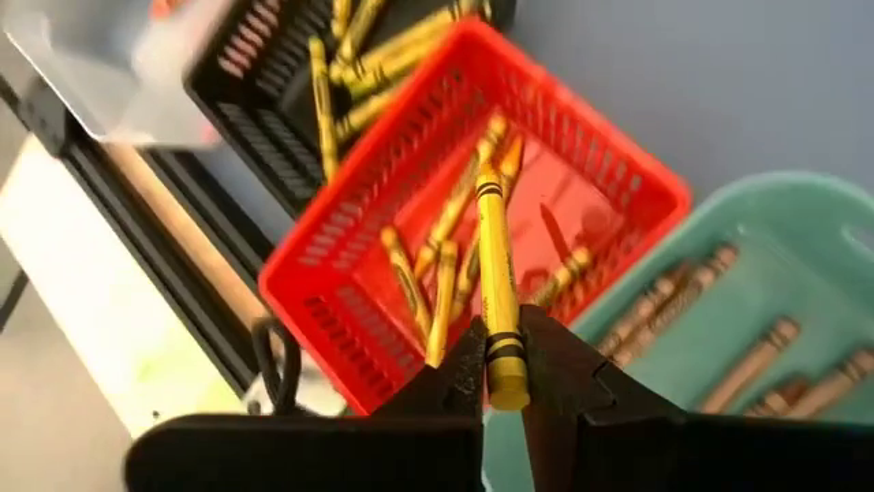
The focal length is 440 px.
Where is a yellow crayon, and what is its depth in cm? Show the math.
Pixel: (459, 196)
Edge pixels: (416, 276), (503, 117)
Apparent size = sqrt((503 - 416)^2 + (276 - 117)^2) = 181 px
Actual size ≈ 9.0 cm
Distance = focal length * actual size / apparent size = 440 * 9.0 / 181 = 21.9 cm
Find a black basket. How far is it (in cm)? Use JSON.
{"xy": [250, 93], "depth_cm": 25.1}
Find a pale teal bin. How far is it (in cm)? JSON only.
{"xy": [794, 216], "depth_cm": 15.1}
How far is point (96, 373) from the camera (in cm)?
33.5
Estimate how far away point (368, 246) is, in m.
0.242
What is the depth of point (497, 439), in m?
0.179
